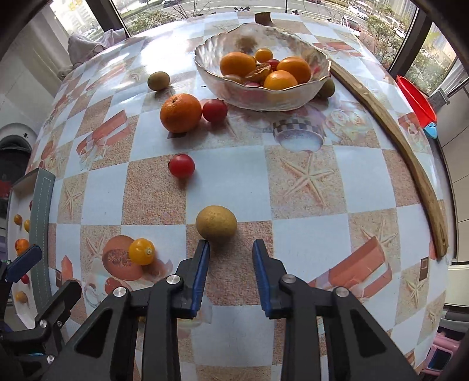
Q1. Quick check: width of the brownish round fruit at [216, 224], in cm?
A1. Around 2.6 cm.

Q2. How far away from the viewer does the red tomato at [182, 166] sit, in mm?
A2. Around 133 mm.

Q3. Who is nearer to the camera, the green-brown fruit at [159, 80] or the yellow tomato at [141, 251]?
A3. The yellow tomato.

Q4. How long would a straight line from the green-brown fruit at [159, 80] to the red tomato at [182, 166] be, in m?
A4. Around 0.126 m.

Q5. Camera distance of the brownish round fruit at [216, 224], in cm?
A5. Around 11.4 cm.

